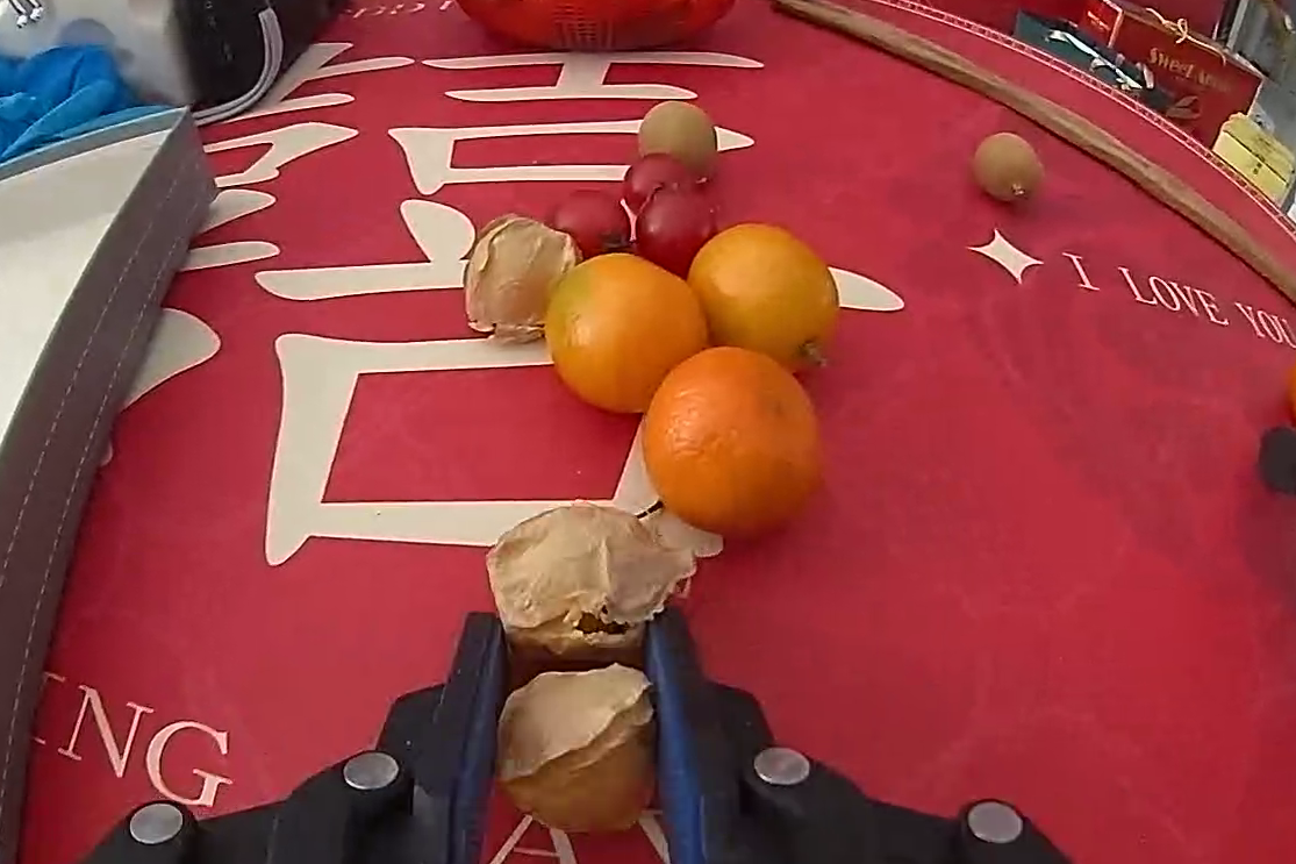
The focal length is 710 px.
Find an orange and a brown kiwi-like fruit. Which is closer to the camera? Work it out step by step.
Orange: pixel (727, 435), depth ≈ 12.2 cm
Brown kiwi-like fruit: pixel (1010, 173), depth ≈ 20.2 cm
Comparison: 12.2 < 20.2
Closer: orange
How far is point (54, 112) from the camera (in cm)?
21.5
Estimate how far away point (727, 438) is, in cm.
12.1
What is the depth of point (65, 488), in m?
0.141
